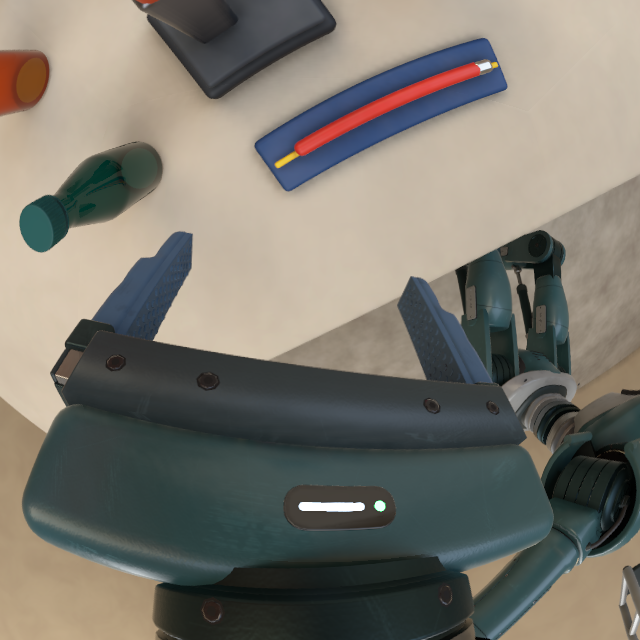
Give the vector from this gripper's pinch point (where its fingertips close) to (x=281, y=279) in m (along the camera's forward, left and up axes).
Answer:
(0.200, 0.035, 0.022)

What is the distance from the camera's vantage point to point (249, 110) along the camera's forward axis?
0.233 meters

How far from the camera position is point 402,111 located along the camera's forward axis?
229mm

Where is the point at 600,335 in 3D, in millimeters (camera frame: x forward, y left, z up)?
(1665, -2143, -118)

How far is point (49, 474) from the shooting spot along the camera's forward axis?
3.1 centimetres

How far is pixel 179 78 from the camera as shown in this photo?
203mm

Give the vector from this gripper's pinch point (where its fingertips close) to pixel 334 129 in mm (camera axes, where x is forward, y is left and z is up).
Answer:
(78, -21, 138)

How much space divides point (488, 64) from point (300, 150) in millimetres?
199

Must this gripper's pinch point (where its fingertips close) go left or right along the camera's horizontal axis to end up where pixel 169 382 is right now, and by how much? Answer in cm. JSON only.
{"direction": "left", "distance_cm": 2.1}

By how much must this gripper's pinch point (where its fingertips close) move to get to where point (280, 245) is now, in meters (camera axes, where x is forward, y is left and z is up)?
(0.173, 0.034, 0.055)

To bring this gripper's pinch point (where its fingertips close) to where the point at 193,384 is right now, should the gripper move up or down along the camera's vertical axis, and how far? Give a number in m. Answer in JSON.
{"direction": "down", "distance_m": 0.037}

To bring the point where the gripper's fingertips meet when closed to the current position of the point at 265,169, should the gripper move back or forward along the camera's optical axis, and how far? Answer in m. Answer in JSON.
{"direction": "forward", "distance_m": 0.120}

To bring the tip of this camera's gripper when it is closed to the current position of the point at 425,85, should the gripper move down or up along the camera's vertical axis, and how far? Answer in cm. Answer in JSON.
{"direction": "up", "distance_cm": 17.8}

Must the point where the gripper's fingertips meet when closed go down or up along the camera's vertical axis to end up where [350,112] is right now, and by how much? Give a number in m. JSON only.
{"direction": "up", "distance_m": 0.159}

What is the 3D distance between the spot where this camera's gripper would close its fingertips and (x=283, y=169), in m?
0.161

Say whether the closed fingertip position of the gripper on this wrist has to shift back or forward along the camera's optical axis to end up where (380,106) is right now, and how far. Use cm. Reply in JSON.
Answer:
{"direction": "forward", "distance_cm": 6.5}

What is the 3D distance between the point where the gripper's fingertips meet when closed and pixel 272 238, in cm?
18.3

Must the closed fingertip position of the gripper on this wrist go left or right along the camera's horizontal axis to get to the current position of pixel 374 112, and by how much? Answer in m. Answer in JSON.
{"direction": "right", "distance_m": 0.055}
